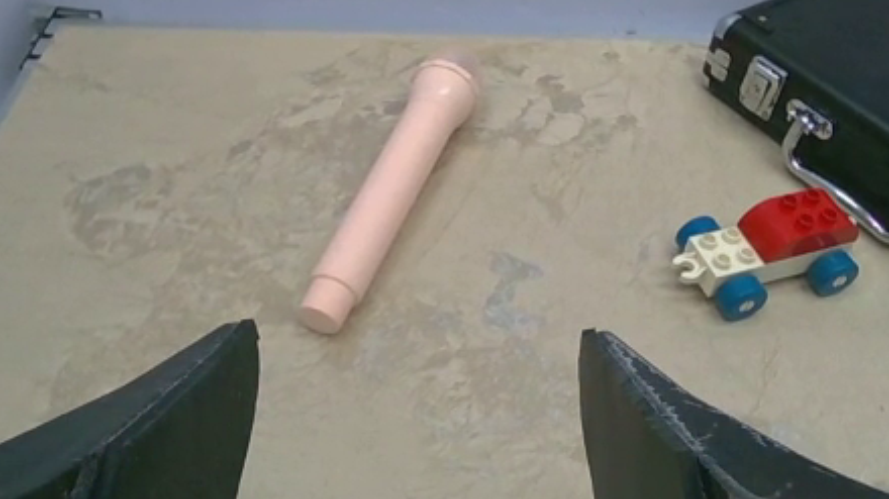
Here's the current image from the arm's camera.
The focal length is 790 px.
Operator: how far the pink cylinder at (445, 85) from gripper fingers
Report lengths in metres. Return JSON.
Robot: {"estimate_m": 0.395}
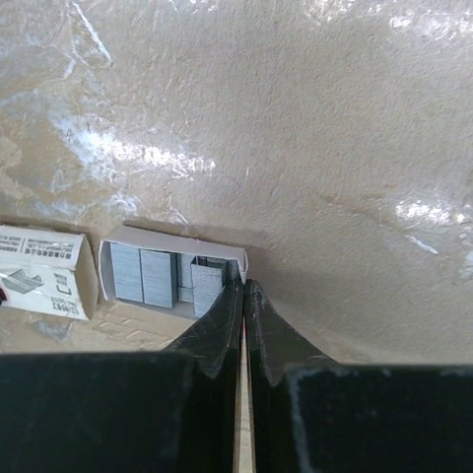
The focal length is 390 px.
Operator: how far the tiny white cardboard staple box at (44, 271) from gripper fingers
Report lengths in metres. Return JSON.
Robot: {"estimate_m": 0.081}
